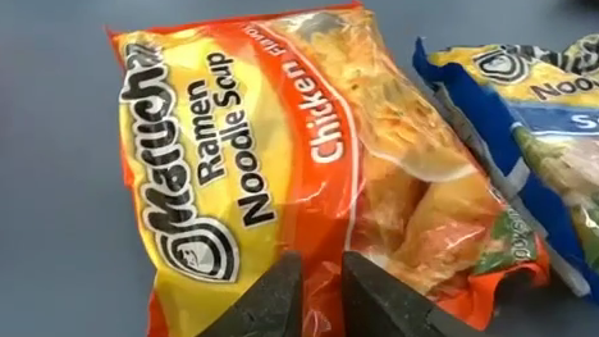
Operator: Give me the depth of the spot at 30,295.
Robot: 11.3 cm.
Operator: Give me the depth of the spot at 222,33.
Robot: 14.4 cm.
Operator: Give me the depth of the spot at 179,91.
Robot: 12.3 cm.
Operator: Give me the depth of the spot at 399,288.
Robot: 8.1 cm.
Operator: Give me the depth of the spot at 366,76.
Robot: 13.1 cm.
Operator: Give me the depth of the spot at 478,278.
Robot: 10.4 cm.
